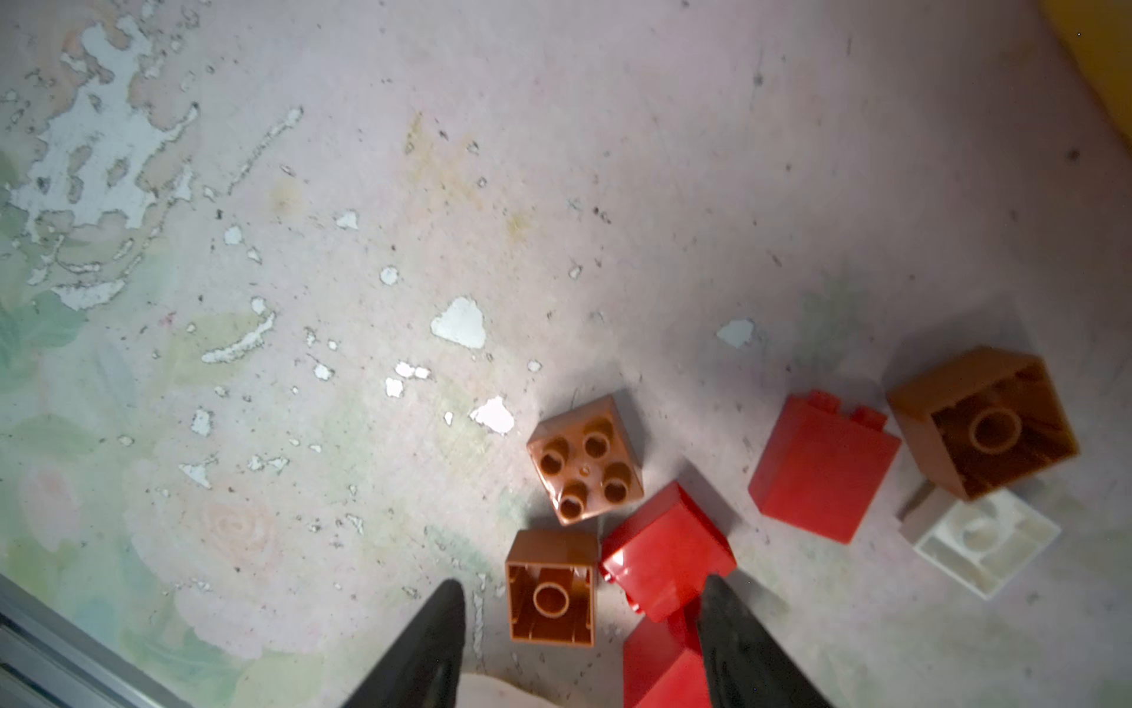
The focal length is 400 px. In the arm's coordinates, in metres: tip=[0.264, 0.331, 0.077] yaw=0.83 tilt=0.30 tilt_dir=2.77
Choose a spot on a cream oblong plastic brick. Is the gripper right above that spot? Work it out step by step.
Cream oblong plastic brick: pixel (980, 539)
Going straight down, the gripper lands at: (585, 500)
Offset right in the picture ≈ 0.133 m
Offset up in the picture ≈ -0.011 m
Picture right, in the arm's axes = (cos(yaw), sin(yaw)) = (cos(0.83), sin(0.83)) = (0.675, 0.738)
Picture up, in the arm's axes = (-sin(yaw), cos(yaw)) = (-0.738, 0.675)
Move = offset right · picture right + offset up · picture up = 0.133 · (0.675, 0.738) + (-0.011) · (-0.738, 0.675) = (0.098, 0.091) m
Goal = tip + move = (0.264, 0.331) + (0.098, 0.091) = (0.362, 0.422) m
Length of the move = √(0.098² + 0.091²) = 0.134 m
Lined up (within 0.02 m)? 0.134 ≥ 0.02, so no
